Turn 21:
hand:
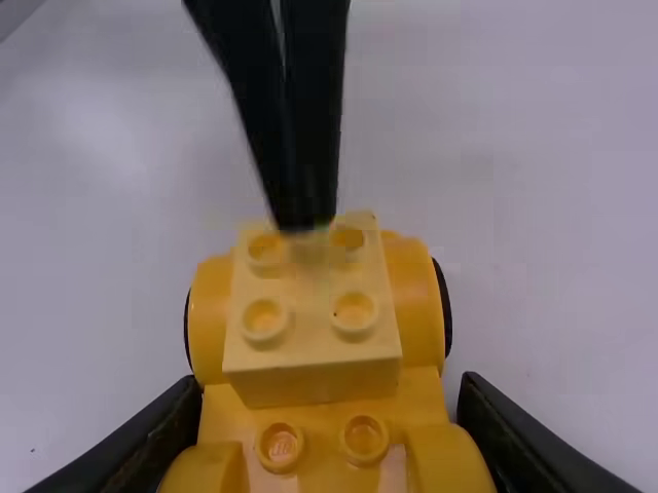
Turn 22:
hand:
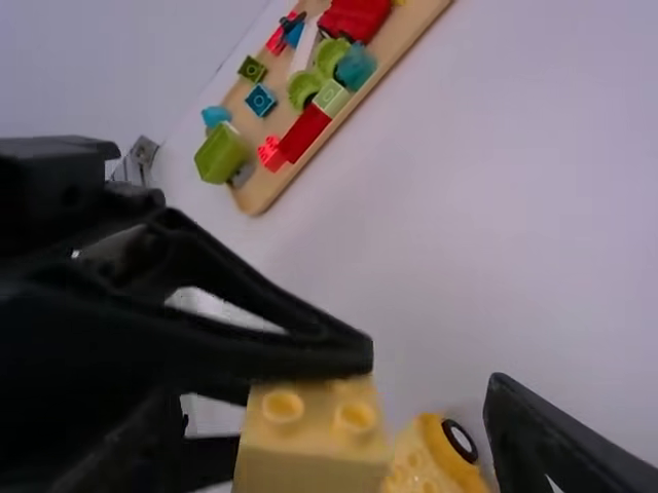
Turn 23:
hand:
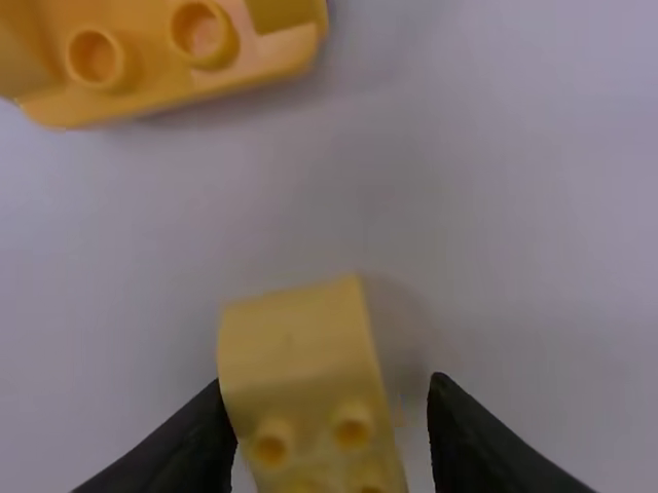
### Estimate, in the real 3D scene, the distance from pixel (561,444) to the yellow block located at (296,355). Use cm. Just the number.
7.8

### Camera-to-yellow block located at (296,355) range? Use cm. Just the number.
7.8

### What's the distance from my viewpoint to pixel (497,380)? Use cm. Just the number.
9.9

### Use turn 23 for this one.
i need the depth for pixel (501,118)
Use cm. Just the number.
8.2

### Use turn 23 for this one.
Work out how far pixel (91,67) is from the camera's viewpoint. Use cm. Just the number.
6.1

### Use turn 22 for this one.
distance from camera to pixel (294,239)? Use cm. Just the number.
41.6

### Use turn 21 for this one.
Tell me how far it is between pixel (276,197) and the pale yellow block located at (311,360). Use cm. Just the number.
2.9

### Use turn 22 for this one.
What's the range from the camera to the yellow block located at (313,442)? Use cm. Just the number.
7.9

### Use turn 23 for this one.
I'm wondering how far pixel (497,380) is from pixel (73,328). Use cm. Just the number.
10.5

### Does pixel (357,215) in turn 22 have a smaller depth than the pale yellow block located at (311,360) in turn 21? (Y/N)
N

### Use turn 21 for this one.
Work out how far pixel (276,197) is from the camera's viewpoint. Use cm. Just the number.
6.2

